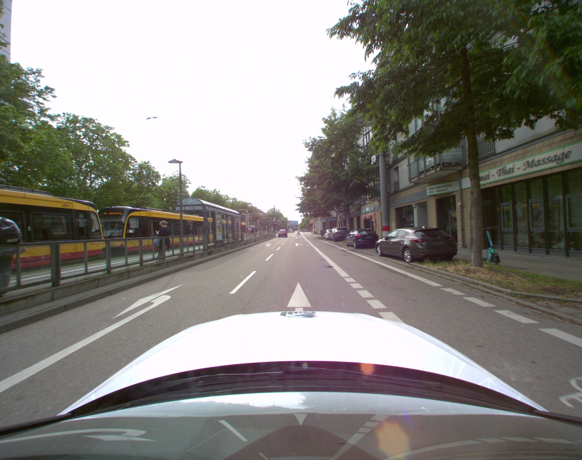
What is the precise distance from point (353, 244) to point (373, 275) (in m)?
9.88

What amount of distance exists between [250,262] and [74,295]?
606 centimetres

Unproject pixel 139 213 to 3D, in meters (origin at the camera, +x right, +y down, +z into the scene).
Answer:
(-11.09, -1.03, 15.51)

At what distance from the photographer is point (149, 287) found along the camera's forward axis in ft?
19.1

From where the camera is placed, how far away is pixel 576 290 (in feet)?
13.9

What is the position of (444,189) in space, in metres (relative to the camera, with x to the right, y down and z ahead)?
(8.84, -2.27, 12.85)

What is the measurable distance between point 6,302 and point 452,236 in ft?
39.6

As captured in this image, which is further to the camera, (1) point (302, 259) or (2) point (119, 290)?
(1) point (302, 259)

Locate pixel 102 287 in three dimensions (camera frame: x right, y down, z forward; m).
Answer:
(-4.77, 1.44, 5.38)

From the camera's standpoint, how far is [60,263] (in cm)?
480

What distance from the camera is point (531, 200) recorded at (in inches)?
346

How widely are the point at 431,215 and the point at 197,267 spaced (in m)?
14.6

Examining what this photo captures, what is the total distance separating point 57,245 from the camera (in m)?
4.78

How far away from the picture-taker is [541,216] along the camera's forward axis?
27.7ft

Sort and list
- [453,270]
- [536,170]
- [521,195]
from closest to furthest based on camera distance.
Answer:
[453,270] < [536,170] < [521,195]

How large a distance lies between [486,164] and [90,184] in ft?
187

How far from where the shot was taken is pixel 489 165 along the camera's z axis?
10163mm

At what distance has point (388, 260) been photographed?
989cm

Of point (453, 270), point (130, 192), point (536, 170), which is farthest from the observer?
point (130, 192)

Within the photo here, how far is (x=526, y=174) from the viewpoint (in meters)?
8.54

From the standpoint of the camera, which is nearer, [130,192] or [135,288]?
[135,288]

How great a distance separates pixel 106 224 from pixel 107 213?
1.12 m
